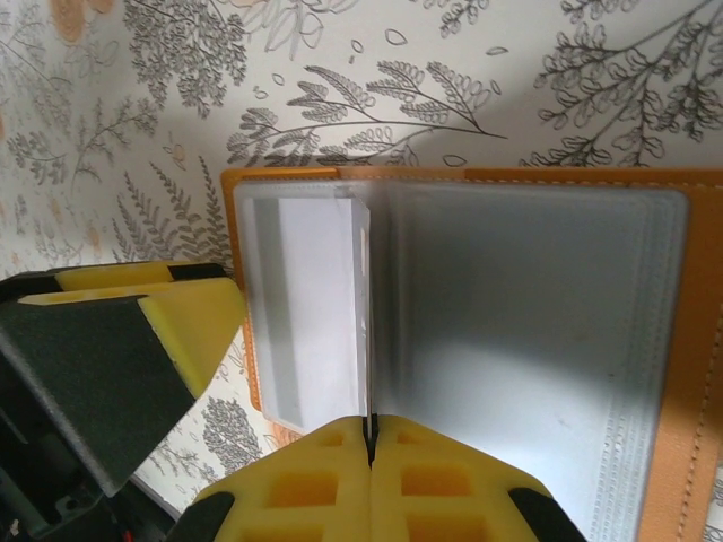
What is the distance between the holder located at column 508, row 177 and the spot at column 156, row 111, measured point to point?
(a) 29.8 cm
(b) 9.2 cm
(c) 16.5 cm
c
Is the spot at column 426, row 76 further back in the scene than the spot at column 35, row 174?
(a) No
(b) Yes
a
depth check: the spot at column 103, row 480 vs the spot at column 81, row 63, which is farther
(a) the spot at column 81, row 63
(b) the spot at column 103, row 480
a
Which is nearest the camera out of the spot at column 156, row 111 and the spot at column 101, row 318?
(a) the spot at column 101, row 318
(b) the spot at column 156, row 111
a
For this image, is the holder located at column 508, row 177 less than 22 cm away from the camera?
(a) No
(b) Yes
b
